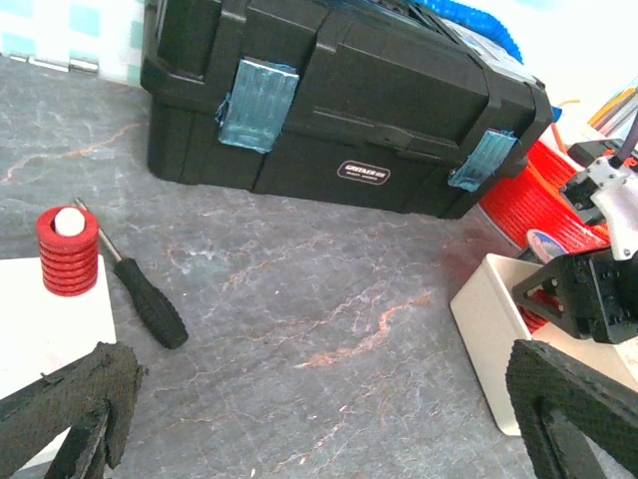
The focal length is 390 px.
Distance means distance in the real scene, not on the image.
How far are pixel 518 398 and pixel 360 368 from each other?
0.756 feet

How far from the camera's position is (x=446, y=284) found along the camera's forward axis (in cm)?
43.4

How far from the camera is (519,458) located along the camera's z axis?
0.31 meters

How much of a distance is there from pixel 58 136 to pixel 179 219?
143 mm

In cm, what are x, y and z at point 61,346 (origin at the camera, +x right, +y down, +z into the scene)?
(-15.5, 6.0, 22.6)

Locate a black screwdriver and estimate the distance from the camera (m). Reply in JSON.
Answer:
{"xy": [140, 284], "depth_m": 0.276}

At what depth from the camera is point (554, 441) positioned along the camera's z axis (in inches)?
3.22

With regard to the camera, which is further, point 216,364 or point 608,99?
point 608,99

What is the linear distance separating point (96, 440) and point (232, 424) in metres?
0.18

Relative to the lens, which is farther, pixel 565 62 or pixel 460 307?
pixel 565 62

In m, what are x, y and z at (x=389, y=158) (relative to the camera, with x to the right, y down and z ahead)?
(0.068, -0.090, 0.412)

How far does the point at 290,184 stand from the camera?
41.1 cm

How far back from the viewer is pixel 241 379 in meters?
0.27

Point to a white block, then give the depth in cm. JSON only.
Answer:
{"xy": [44, 319], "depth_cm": 23.2}

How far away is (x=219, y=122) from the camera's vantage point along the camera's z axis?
0.32 m

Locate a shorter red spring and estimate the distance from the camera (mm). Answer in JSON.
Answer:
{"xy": [67, 251], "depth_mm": 217}

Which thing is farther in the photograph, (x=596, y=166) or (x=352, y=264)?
(x=352, y=264)

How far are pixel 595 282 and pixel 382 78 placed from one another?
23.5 cm

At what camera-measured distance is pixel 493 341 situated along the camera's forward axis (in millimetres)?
338

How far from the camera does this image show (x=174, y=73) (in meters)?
0.28
